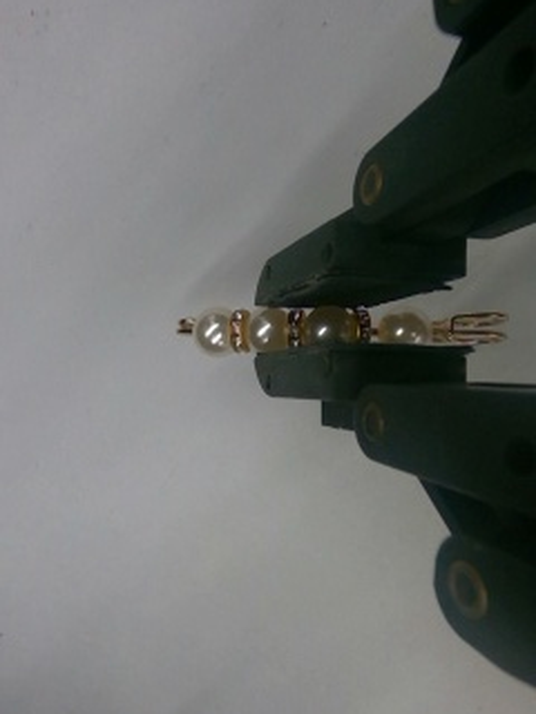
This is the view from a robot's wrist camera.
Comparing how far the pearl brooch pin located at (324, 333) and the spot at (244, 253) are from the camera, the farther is the spot at (244, 253).
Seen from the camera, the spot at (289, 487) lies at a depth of 14.8 cm.
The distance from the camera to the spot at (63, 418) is 15.6 cm.
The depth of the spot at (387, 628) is 14.9 cm.
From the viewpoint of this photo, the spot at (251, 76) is 13.5 cm away.
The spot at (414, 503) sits 14.3 cm from the camera.
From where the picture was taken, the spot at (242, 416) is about 14.7 cm away.
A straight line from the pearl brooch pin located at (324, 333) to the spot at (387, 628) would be 11.1 cm long.
